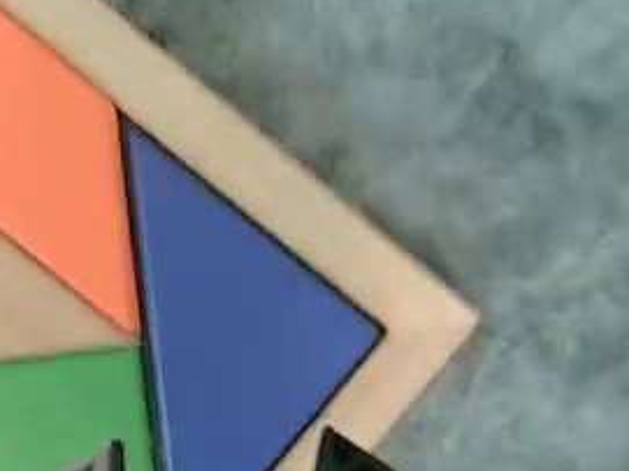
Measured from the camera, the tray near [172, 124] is 145 mm away.
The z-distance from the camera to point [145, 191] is 146 mm.
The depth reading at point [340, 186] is 143 mm.
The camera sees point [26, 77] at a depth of 144 mm.
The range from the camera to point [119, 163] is 146 mm.
